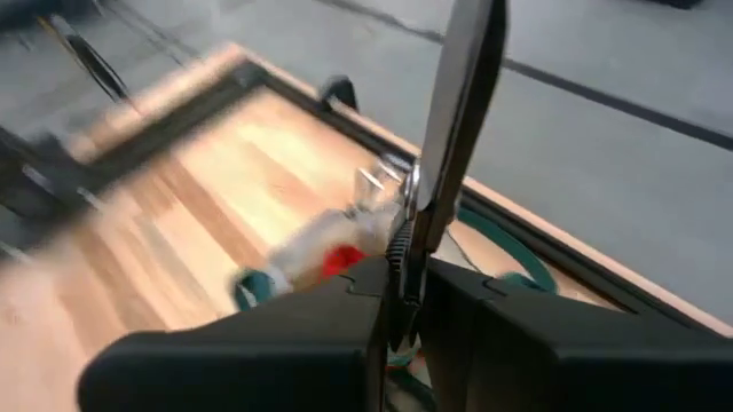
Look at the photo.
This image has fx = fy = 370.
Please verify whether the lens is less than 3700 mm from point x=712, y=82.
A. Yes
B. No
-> A.
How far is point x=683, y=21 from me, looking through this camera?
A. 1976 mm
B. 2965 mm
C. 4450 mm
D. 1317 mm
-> A.
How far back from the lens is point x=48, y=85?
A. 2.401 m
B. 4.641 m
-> A.
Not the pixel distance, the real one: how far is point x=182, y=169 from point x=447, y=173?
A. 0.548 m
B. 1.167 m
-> A.
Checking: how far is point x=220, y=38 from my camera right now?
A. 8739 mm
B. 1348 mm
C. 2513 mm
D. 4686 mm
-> C.
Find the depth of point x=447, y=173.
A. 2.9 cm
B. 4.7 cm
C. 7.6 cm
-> C.
